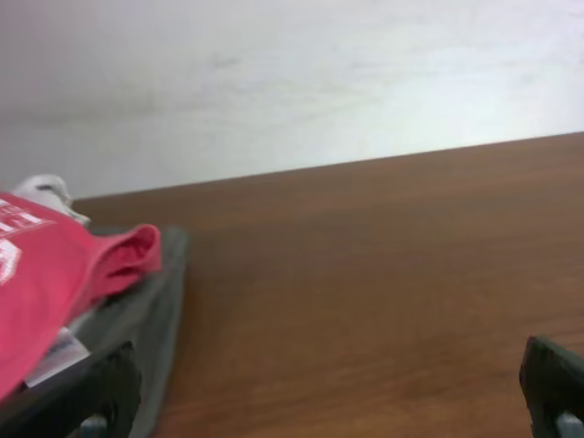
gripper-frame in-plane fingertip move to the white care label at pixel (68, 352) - Left 0.16 meters and down 0.10 meters.
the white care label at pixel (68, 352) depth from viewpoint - 0.23 meters.
